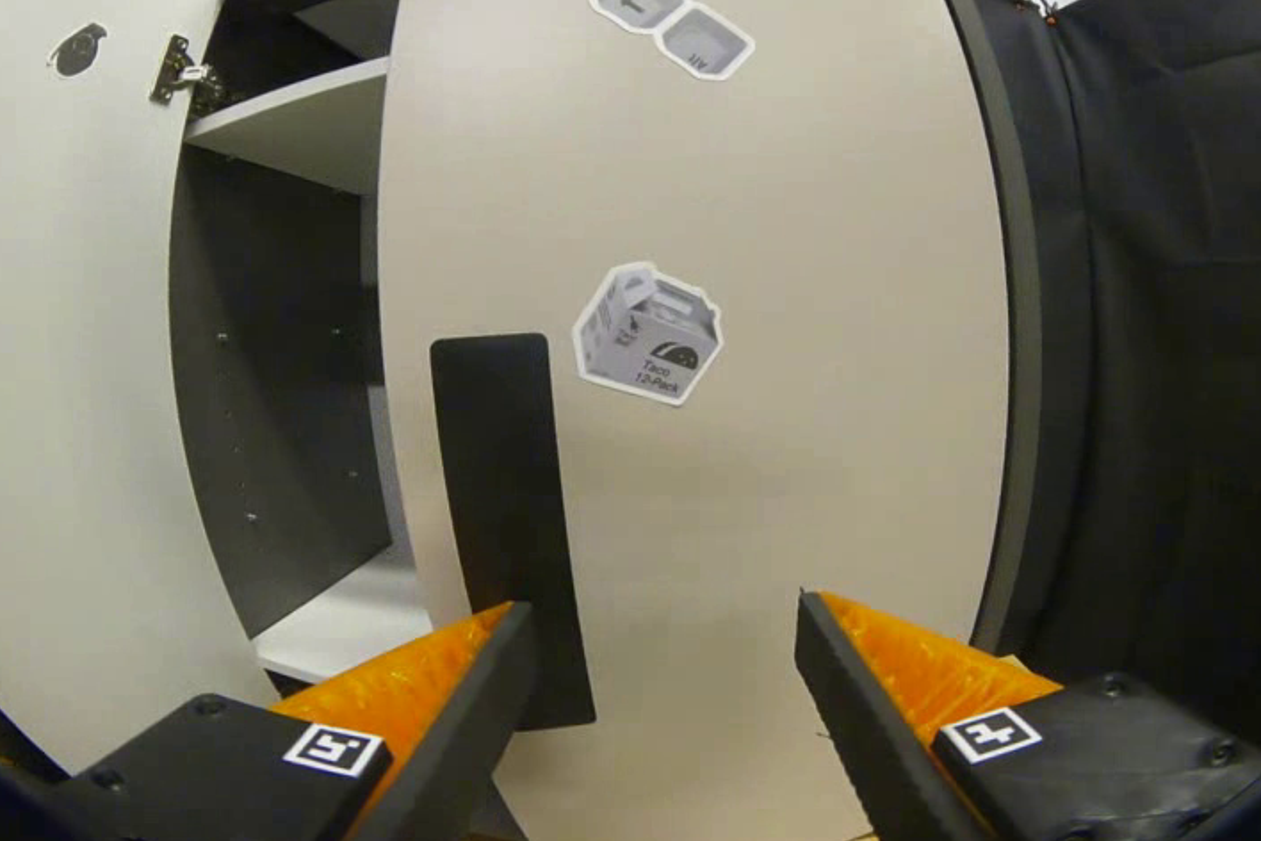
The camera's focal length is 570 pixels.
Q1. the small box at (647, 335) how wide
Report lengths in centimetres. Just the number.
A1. 5.5

